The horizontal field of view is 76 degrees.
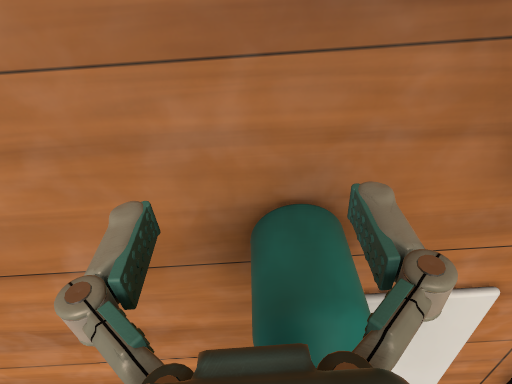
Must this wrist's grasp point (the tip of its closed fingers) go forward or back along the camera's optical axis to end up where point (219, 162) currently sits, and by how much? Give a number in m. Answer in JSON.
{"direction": "forward", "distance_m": 0.059}

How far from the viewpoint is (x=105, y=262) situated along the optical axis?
9.4cm

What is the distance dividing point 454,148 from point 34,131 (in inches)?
8.60

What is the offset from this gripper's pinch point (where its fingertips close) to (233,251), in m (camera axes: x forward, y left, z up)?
(0.105, 0.014, -0.035)

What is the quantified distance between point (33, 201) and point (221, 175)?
0.112 metres

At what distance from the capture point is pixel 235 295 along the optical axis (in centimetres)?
25.7

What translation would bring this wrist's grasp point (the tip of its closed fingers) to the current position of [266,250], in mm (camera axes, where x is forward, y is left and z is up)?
(58, -7, -26)

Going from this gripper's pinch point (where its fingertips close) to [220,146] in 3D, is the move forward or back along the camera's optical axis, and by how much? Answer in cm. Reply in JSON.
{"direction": "forward", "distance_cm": 5.2}

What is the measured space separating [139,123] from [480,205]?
8.12 inches

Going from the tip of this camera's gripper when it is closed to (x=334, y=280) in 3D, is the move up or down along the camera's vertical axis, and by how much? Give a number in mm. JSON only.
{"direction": "down", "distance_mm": 36}

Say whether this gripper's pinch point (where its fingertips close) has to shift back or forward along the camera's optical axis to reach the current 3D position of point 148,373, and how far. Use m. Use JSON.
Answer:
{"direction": "back", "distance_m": 0.047}

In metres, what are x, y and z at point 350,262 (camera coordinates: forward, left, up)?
(0.173, -0.050, -0.037)

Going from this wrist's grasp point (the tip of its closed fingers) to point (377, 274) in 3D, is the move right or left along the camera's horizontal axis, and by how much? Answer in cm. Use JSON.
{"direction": "right", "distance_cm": 3.8}

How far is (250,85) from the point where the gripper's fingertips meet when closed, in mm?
64

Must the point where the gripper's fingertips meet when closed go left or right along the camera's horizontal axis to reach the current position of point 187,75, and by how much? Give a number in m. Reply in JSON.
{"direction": "left", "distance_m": 0.029}

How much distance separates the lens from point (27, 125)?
0.162m

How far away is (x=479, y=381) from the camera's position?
378 millimetres

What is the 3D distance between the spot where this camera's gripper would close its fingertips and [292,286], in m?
0.053

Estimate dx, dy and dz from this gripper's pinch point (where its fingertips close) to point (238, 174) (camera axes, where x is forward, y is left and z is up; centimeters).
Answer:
(6.4, 0.8, 1.5)

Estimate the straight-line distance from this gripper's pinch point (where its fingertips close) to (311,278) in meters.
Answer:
0.055
